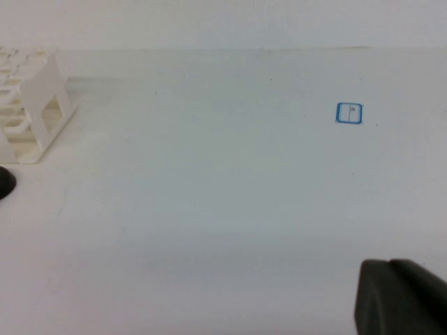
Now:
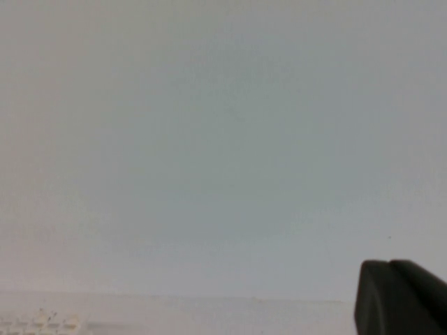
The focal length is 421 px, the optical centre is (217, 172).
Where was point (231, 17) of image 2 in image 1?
out of view
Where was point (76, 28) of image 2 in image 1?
out of view
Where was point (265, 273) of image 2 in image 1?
[260, 16]
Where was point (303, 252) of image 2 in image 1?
out of view
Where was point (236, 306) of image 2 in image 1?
[225, 57]
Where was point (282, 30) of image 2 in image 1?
out of view
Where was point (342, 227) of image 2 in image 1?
out of view
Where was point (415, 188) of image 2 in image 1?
out of view
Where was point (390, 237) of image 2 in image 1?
out of view
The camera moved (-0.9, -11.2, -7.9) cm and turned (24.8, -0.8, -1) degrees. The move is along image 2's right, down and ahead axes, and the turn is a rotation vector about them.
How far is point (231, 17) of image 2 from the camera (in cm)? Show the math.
In image 1: out of view, so can't triangulate
Depth by eye ~ 54.3 cm
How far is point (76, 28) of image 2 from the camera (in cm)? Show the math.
In image 1: out of view, so can't triangulate
Depth by eye ~ 56.4 cm
